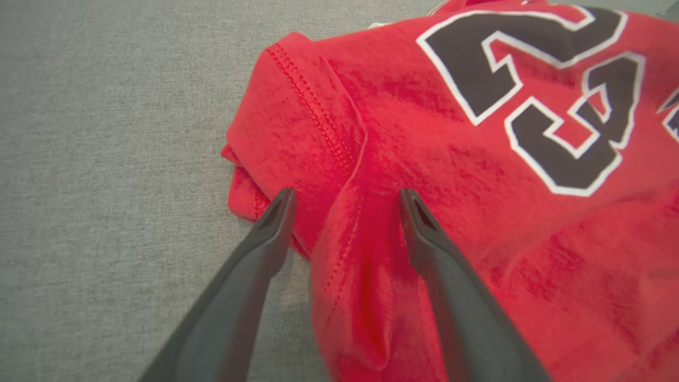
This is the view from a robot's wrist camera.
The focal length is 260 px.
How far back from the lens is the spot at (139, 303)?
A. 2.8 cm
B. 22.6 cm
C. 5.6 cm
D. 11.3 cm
D
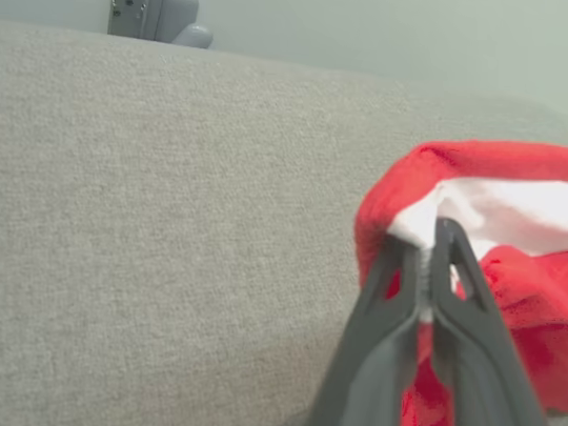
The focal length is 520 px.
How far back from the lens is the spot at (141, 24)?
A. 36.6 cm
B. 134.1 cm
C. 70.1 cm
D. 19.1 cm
C
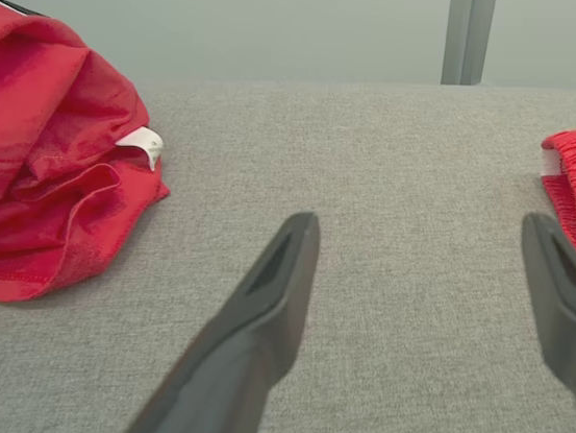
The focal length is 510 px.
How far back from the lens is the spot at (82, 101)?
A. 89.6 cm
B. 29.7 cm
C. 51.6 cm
B
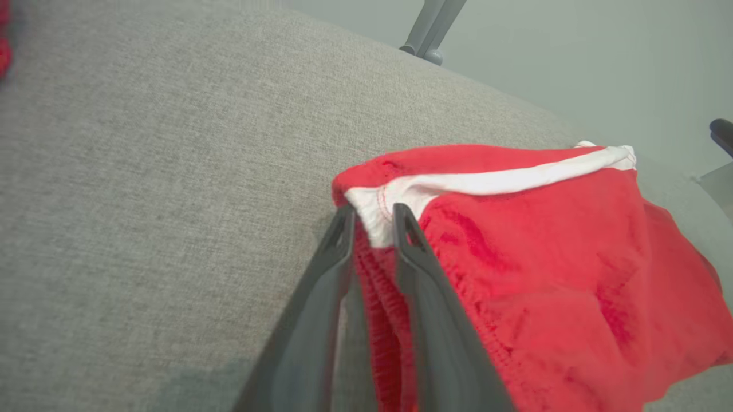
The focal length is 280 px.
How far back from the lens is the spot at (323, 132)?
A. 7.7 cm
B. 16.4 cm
B
